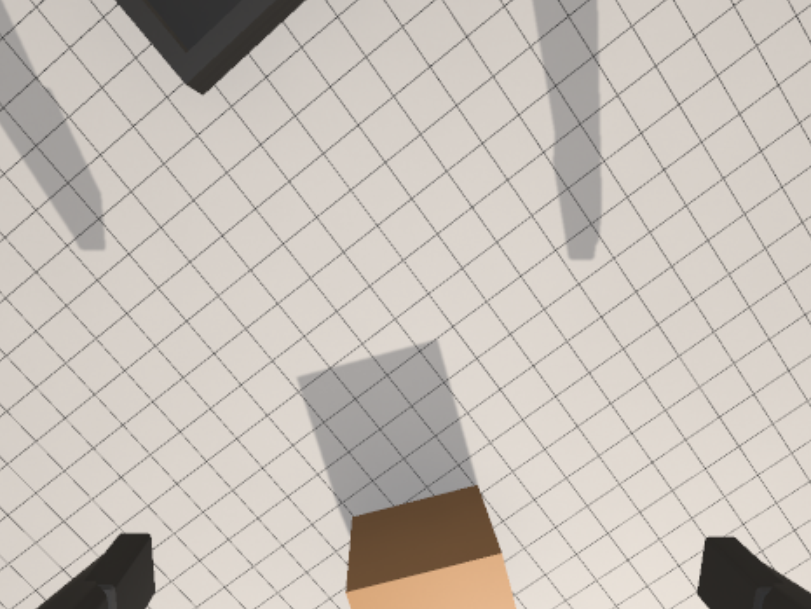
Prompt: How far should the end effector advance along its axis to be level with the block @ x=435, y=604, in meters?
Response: The block @ x=435, y=604: 0.015m.

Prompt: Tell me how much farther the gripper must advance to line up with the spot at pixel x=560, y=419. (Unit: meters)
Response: The spot at pixel x=560, y=419: 0.047m.

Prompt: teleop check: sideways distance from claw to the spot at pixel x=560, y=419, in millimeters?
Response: Estimate: 36mm right.

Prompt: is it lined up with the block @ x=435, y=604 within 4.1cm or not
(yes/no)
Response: yes

